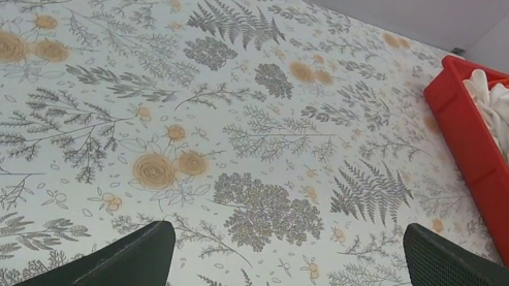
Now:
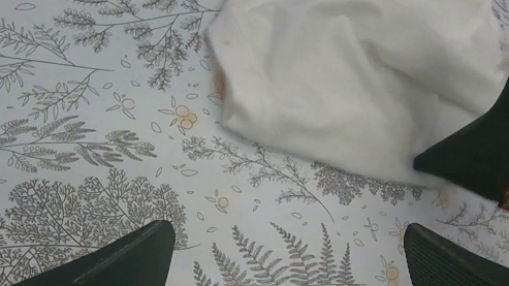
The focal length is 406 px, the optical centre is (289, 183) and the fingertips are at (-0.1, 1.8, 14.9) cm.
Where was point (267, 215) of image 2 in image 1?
[194, 269]
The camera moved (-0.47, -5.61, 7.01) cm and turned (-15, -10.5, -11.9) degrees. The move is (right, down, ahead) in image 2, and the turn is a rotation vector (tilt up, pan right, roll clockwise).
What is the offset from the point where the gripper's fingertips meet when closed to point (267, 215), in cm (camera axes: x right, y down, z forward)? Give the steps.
In image 1: (194, 269)
Lens distortion: small
With the camera's turn undone = (194, 269) rotated by (15, 10.5, 11.9) degrees = (267, 148)
Parallax in y = 148 - 215 = -67 px
Pixels from centre = 148 - 183 = -35 px
Depth = (focal length · move down - pixels from centre · move ahead) / parallax = (406 · (-5.61) - (-35) · 7.01) / (-67) = (-2277.66 - (-245.35)) / (-67) = -2032.31 / (-67) = 30.3 cm
Right of the camera = (x - centre x) · depth / focal length = (267 - 289) · 30.3 / 406 = -1.6 cm
Down from the camera = (y - centre y) · depth / focal length = (215 - 183) · 30.3 / 406 = 2.4 cm
Offset = (right, down, depth) - fingertips = (-1.6, 2.4, 30.3) - (-0.1, 1.8, 14.9) = (-1.5, 0.6, 15.4) cm
Between the fingers? no
